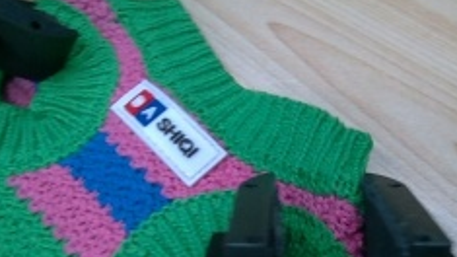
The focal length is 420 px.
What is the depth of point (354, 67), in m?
0.14
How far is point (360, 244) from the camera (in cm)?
8.8
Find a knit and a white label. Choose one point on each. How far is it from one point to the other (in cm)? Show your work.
Knit: at (41, 222), depth ≈ 9.5 cm
White label: at (158, 121), depth ≈ 12.3 cm
Difference across the image ≈ 3.2 cm
Depth difference = 12.3 - 9.5 = 2.8 cm
Distance = sqrt(difference across the image^2 + depth difference^2) = sqrt(3.2^2 + 2.8^2) = 4.3 cm
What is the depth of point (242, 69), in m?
0.14
